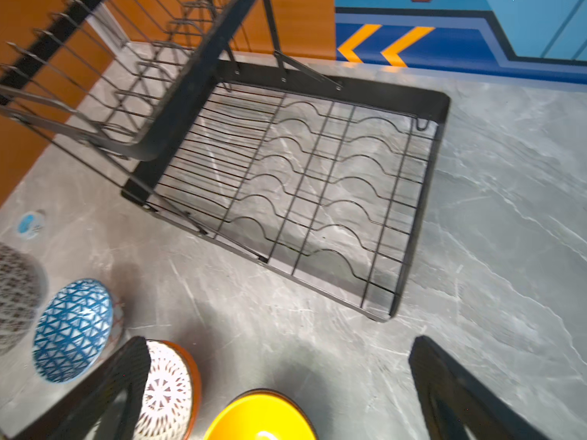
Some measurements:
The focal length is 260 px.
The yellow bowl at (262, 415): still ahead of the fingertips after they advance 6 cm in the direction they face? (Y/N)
Y
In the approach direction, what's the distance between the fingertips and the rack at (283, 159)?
About 13.9 in along the axis.
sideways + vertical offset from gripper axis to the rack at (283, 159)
To line the gripper up with the rack at (283, 159) in its own frame, it should move 0.2 in to the left and 1.7 in down.
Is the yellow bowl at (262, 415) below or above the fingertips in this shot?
In the shot, the yellow bowl at (262, 415) is below the fingertips.
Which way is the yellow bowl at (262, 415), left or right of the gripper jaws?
Left, as far as I can tell.
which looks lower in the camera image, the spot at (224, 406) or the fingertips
In the camera image, the spot at (224, 406) appears lower than the fingertips.
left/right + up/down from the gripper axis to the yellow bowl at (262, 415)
The gripper should go 0.9 in to the left and 7.9 in down.
